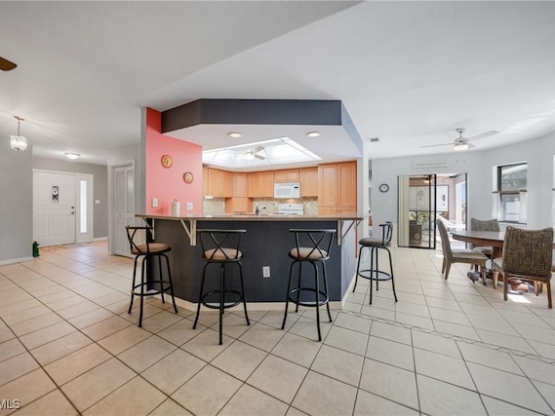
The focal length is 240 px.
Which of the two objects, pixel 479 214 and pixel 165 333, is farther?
pixel 479 214

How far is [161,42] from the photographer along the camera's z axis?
70.1 inches

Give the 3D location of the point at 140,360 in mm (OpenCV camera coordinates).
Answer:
(-1029, 1148, 1749)

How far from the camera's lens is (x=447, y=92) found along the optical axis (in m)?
2.77

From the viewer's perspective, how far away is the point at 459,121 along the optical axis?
3.79 meters

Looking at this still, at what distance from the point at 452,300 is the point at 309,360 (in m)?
2.22

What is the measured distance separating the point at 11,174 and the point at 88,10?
4.90m

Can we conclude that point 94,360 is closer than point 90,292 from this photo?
Yes

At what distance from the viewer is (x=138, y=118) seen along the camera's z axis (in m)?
3.45

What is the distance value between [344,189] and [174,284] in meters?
4.05

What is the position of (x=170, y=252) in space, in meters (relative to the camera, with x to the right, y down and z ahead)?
(-1.28, 0.53, 2.78)

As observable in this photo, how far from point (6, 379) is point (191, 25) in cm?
271

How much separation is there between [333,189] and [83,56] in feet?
15.6

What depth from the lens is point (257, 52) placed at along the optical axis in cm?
192

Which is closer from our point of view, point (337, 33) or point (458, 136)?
point (337, 33)

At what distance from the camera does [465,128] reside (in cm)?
413

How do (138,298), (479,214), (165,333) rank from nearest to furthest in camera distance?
(165,333), (138,298), (479,214)

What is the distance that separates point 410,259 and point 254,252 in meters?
3.98

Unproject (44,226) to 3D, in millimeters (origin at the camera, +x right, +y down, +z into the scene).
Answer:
(-6149, 487, 5999)

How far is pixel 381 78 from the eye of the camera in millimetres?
2414

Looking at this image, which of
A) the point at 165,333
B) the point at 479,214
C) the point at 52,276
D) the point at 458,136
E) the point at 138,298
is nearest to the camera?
the point at 165,333

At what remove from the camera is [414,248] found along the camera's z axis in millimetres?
6338

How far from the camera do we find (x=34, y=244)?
483 centimetres
